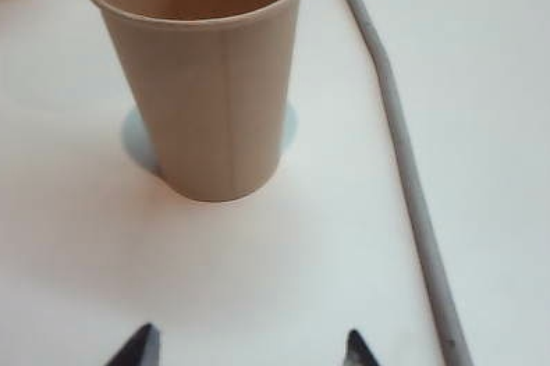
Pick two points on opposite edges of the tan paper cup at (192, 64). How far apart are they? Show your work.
True span ≈ 6.2 cm
Edges: (133, 89), (294, 23)
Span in pixels = √((294 - 133)² + (89 - 23)²) = 174 px
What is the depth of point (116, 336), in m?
0.21
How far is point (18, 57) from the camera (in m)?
0.34
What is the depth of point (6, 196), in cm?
26.3
